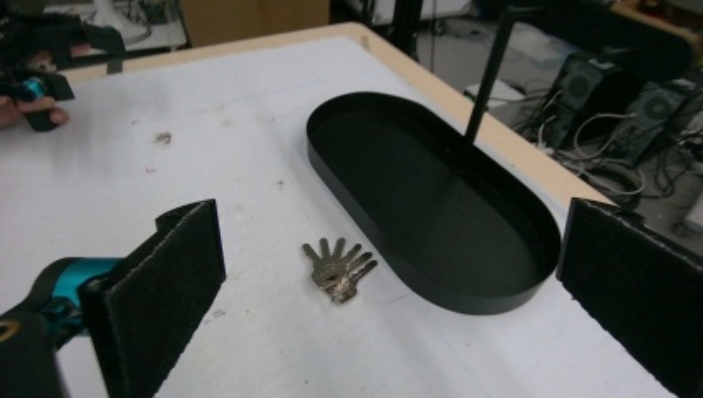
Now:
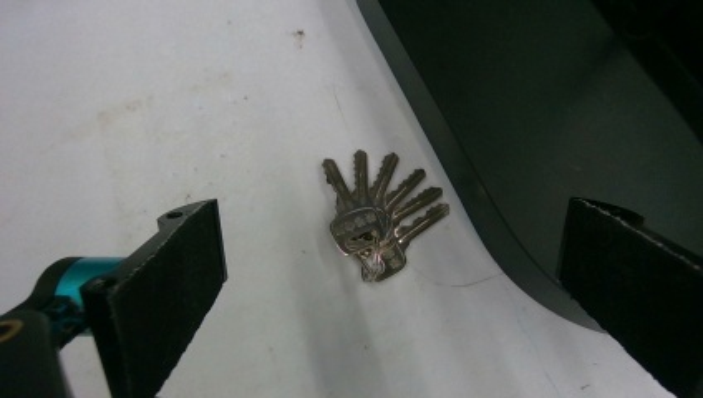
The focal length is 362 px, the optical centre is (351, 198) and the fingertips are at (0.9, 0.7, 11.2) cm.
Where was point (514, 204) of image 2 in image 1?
[413, 256]
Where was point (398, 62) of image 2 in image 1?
[339, 191]
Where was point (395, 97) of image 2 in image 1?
[339, 210]
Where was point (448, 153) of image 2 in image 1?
[373, 234]
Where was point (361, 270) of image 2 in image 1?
[331, 299]
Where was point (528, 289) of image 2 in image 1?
[429, 298]
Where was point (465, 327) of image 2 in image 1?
[396, 323]
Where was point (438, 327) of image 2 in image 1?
[380, 325]
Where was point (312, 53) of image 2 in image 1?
[289, 192]
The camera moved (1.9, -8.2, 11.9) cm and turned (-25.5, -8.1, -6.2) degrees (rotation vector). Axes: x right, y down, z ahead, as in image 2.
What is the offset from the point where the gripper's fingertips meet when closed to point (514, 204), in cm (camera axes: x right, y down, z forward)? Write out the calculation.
Same point in image 1: (413, 256)
Lens distortion: small
Corrected for the turn = (413, 256) rotated by (25.5, 8.1, 6.2) degrees = (472, 101)
Disparity in y = 101 - 204 = -103 px
Pixels from centre = 101 - 198 = -97 px
Depth = (focal length · move down - pixels from centre · move ahead) / disparity = (362 · (-8.2) - (-97) · 11.9) / (-103) = (-2968.4 - (-1154.3)) / (-103) = -1814.1 / (-103) = 17.6 cm
Right of the camera = (x - centre x) · depth / focal length = (514 - 351) · 17.6 / 362 = 7.9 cm
Down from the camera = (y - centre y) · depth / focal length = (204 - 198) · 17.6 / 362 = 0.3 cm
Offset = (right, down, depth) - fingertips = (7.9, 0.3, 17.6) - (0.9, 0.7, 11.2) = (7.0, -0.4, 6.4) cm
Would the fingertips close on that exact spot? no
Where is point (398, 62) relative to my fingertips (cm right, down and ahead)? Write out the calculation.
Same point in image 1: (339, 191)
Lens distortion: small
Corrected for the turn = (339, 191) rotated by (25.5, 8.1, 6.2) degrees = (403, 18)
Disparity in y = 18 - 62 = -44 px
Pixels from centre = 18 - 198 = -180 px
Depth = (focal length · move down - pixels from centre · move ahead) / disparity = (362 · (-8.2) - (-180) · 11.9) / (-44) = (-2968.4 - (-2142)) / (-44) = -826.4 / (-44) = 18.8 cm
Right of the camera = (x - centre x) · depth / focal length = (398 - 351) · 18.8 / 362 = 2.4 cm
Down from the camera = (y - centre y) · depth / focal length = (62 - 198) · 18.8 / 362 = -7.1 cm
Offset = (right, down, depth) - fingertips = (2.4, -7.1, 18.8) - (0.9, 0.7, 11.2) = (1.5, -7.8, 7.6) cm
Would the fingertips close on that exact spot? no
